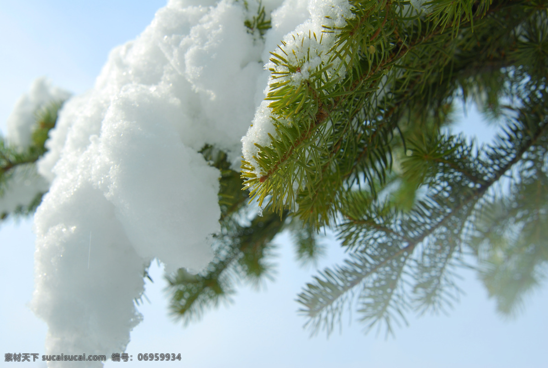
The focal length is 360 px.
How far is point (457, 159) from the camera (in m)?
0.184
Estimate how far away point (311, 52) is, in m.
0.129
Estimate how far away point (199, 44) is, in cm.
16.9
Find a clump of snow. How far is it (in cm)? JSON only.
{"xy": [29, 111], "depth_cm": 33.4}
